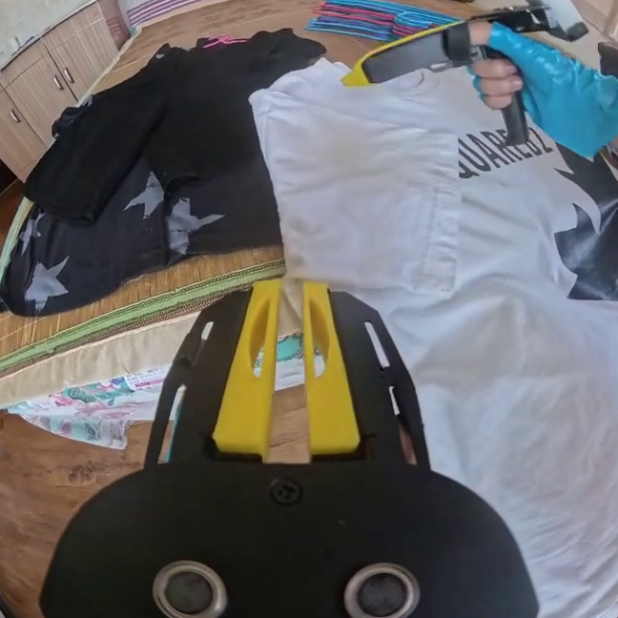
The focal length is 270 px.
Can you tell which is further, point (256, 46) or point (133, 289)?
point (256, 46)

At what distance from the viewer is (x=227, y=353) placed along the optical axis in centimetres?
8.5

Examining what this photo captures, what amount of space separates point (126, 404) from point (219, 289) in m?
0.180

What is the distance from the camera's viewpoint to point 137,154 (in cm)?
27.6

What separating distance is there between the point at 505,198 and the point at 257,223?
0.256 metres

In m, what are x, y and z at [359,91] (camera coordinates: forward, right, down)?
(0.297, 0.075, -0.303)

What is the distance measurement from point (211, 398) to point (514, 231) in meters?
0.282

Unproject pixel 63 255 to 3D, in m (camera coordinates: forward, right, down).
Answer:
(0.240, -0.301, -0.058)

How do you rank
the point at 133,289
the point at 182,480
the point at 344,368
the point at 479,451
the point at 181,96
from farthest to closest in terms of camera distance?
1. the point at 181,96
2. the point at 133,289
3. the point at 479,451
4. the point at 344,368
5. the point at 182,480

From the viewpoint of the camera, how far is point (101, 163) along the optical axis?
0.919ft

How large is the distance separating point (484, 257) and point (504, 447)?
0.157 m

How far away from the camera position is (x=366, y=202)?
0.223 meters

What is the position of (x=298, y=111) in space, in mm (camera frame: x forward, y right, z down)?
(261, -10, -230)

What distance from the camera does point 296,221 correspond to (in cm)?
21.7

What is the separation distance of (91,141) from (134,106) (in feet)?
0.335

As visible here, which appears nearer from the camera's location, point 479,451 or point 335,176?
point 479,451

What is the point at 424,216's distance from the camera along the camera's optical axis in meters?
0.217

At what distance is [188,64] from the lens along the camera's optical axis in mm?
369

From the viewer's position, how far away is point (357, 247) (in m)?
0.210

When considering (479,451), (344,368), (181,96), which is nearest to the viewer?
(344,368)

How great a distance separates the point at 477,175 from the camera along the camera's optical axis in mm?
235

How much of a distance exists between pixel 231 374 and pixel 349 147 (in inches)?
10.41

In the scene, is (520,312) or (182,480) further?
(520,312)
